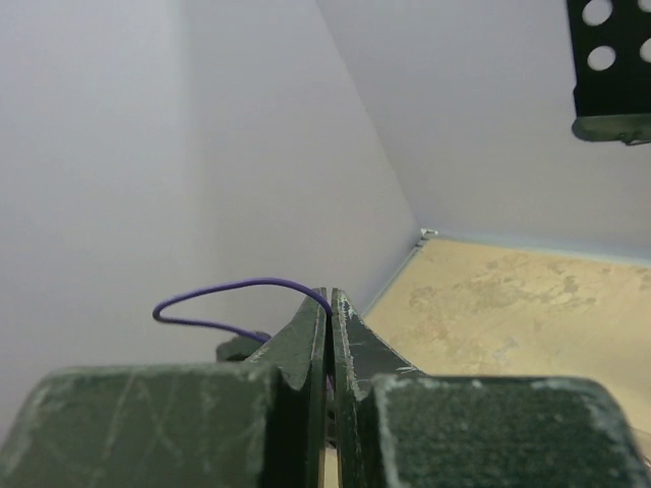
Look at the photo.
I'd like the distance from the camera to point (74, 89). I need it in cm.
about 63 centimetres
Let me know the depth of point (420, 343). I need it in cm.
about 87 centimetres
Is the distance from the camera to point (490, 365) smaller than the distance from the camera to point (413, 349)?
yes
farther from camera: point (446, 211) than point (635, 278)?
yes
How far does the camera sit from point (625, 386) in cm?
about 61 centimetres
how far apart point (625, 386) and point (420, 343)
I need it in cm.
about 37 centimetres
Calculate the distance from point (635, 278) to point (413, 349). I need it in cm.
about 44 centimetres
